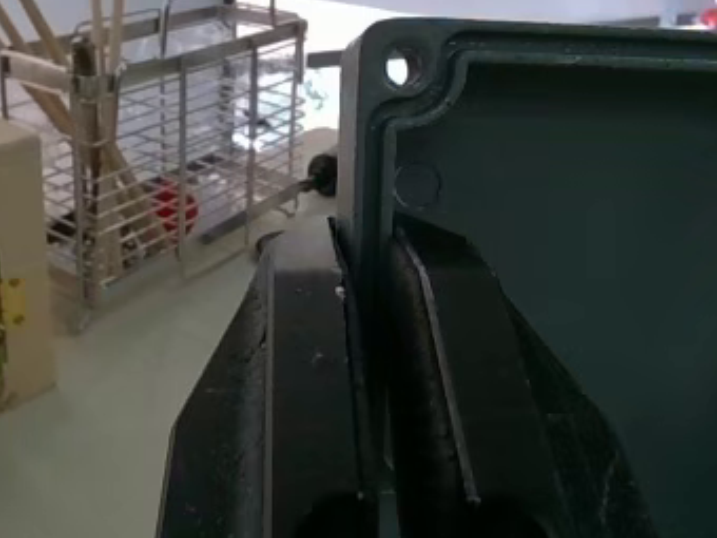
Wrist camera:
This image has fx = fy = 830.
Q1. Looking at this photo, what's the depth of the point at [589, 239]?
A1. The depth is 5 in.

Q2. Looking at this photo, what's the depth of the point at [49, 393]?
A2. The depth is 16 in.

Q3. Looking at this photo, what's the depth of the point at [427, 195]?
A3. The depth is 4 in.

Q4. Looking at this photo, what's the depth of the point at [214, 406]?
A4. The depth is 3 in.

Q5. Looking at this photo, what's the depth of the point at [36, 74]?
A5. The depth is 16 in.

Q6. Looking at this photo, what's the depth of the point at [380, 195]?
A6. The depth is 4 in.

